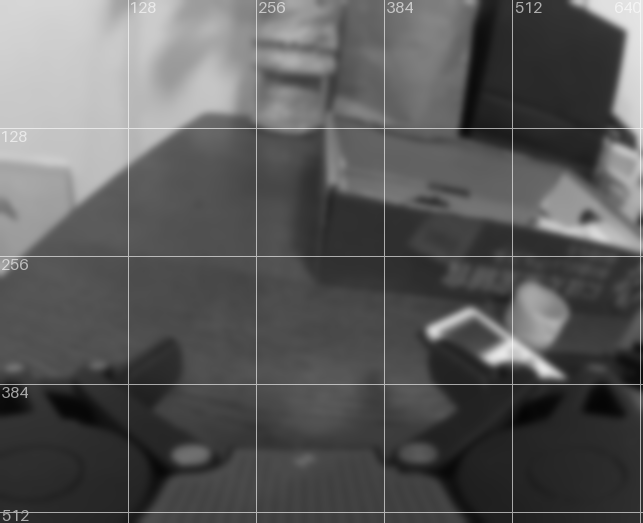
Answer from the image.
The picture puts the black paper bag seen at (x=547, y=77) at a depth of 47 cm.
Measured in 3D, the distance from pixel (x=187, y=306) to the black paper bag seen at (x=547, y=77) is 59 cm.
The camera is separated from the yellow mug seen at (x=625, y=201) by 48 cm.
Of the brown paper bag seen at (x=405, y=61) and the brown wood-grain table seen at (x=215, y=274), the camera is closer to the brown wood-grain table.
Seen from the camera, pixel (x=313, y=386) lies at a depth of 19 cm.
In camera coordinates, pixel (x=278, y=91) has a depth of 52 cm.
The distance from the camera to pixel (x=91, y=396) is 7 cm.
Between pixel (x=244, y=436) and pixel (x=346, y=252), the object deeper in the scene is pixel (x=346, y=252).
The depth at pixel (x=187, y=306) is 23 cm.
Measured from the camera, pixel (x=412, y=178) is 45 cm away.
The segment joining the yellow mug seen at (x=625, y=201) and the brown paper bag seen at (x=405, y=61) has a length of 42 cm.
